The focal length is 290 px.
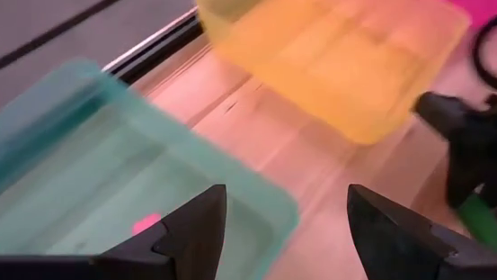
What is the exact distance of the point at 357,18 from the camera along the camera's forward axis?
1.291 feet

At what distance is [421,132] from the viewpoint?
317 millimetres

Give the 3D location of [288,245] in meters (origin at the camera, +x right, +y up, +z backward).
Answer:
(0.038, -0.098, -0.267)

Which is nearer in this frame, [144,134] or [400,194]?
[400,194]

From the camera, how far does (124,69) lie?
0.345 metres

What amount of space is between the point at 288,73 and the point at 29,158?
0.276 meters

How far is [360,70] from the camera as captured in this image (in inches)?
14.07

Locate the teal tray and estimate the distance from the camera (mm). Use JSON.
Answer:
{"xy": [108, 164], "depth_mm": 305}

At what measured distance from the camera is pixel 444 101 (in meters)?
0.243

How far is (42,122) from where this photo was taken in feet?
0.959

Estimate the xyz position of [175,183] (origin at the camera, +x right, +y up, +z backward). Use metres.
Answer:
(-0.073, -0.044, -0.295)

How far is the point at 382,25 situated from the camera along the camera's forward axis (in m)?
0.378

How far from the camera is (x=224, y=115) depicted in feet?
1.091

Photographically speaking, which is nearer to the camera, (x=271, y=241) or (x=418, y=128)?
(x=271, y=241)

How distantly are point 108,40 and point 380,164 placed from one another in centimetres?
153.6

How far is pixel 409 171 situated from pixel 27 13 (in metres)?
2.060

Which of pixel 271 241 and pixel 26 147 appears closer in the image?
pixel 271 241

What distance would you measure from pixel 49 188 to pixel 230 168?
0.179 metres
